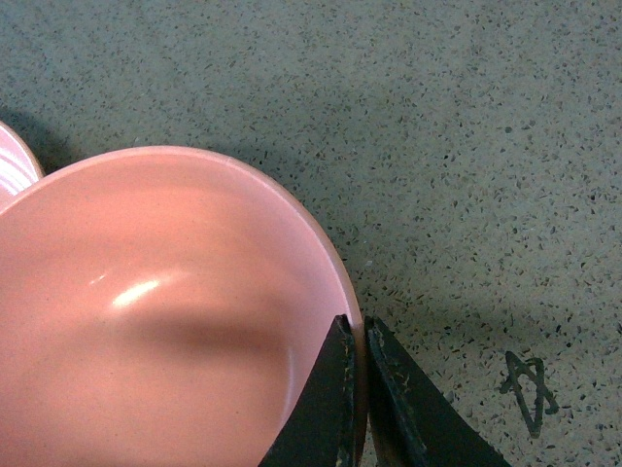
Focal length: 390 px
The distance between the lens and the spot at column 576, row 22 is 19.5 centimetres.
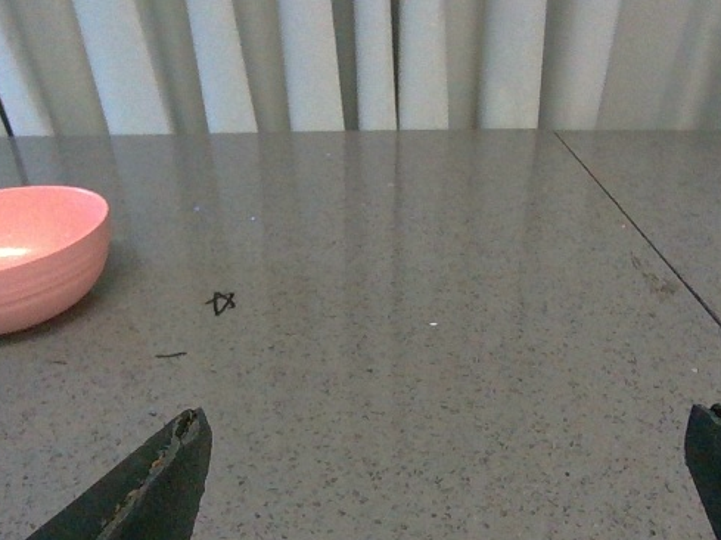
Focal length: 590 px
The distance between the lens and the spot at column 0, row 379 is 31.4 centimetres.
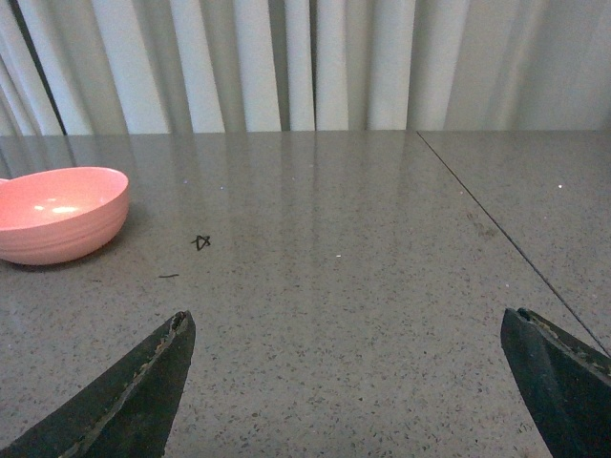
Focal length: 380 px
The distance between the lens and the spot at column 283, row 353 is 25.2 centimetres.
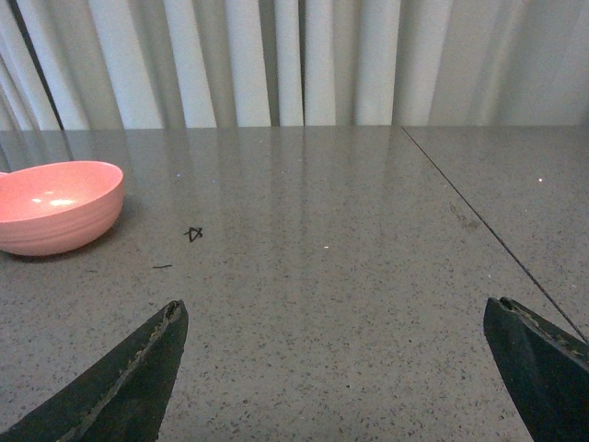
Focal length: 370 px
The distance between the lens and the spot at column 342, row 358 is 23.9 centimetres.
